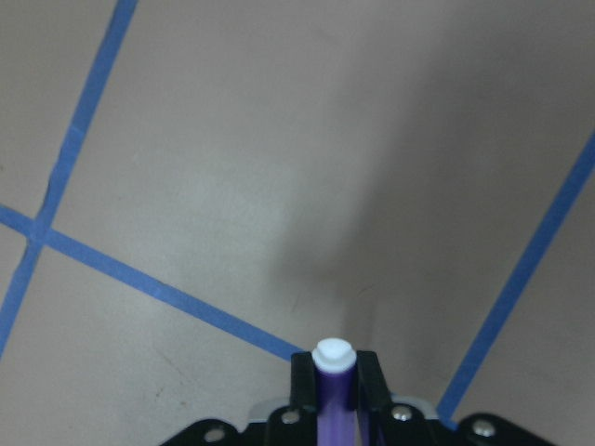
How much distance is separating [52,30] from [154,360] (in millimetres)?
182

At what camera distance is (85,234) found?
0.23 m

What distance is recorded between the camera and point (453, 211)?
8.75 inches

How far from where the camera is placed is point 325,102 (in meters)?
0.22

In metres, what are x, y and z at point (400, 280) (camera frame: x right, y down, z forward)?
(0.053, 0.029, 0.229)

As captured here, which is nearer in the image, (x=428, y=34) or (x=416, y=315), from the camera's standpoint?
(x=428, y=34)

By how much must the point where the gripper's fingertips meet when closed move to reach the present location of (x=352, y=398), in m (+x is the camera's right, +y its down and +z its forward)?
(0.003, -0.007, -0.036)

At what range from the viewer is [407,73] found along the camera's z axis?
21.3cm

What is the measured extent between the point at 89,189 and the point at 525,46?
0.762 ft

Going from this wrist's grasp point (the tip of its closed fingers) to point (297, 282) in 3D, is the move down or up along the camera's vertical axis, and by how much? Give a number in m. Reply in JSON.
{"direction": "up", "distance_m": 0.026}

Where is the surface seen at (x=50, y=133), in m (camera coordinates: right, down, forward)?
(-0.131, -0.048, 0.225)

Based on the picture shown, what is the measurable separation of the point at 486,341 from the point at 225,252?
0.486 feet

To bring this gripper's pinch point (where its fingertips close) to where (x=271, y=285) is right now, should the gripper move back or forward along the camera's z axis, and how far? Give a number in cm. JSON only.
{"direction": "forward", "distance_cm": 7.2}

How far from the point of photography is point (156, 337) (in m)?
0.24

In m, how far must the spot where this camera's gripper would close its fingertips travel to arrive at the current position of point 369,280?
0.08

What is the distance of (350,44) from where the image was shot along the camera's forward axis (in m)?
0.21

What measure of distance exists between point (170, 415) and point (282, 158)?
0.16 metres

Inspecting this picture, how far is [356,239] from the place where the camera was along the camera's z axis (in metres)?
0.23

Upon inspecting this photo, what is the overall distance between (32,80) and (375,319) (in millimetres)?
219

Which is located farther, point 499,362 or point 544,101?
point 499,362

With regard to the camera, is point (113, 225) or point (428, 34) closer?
point (428, 34)

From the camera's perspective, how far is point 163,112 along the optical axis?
0.727ft

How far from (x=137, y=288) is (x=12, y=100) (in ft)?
0.39

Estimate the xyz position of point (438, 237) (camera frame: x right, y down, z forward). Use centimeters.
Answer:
(7.2, 0.7, 22.5)

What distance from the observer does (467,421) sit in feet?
0.35
